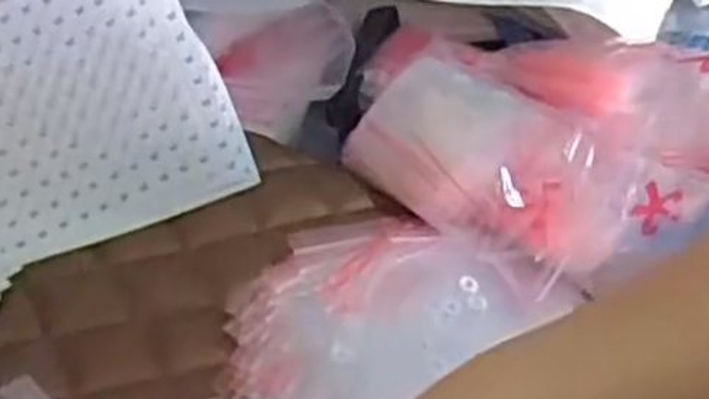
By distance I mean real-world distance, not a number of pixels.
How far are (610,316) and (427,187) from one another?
217mm

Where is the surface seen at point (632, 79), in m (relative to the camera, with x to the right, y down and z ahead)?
(0.150, -0.065, 0.534)

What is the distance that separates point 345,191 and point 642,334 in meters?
0.27

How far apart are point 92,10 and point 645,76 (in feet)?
0.97

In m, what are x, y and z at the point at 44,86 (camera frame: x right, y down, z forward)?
(-0.162, -0.059, 0.521)

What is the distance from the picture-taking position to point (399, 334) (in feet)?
1.52

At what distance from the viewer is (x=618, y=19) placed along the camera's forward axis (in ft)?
2.46

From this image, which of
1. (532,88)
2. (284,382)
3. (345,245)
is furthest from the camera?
(532,88)

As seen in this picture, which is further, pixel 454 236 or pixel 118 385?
pixel 454 236

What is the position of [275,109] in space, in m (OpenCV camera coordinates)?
(-0.047, -0.054, 0.597)

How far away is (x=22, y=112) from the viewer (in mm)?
526

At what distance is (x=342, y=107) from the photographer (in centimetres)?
60.1

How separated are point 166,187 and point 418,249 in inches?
5.52

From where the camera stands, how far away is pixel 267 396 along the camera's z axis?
0.44 metres

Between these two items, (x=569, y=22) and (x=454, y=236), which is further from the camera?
(x=569, y=22)

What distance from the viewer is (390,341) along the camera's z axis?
1.513 ft

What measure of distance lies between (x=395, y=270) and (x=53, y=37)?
0.21m

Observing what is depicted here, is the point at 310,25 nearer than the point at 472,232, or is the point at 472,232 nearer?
the point at 472,232

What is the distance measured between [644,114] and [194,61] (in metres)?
0.25

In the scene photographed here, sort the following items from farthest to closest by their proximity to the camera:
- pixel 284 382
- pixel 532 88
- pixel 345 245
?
pixel 532 88 → pixel 345 245 → pixel 284 382

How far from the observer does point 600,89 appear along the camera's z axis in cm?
53.8

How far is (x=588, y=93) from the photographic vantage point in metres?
0.54

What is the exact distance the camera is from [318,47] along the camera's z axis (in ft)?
1.97
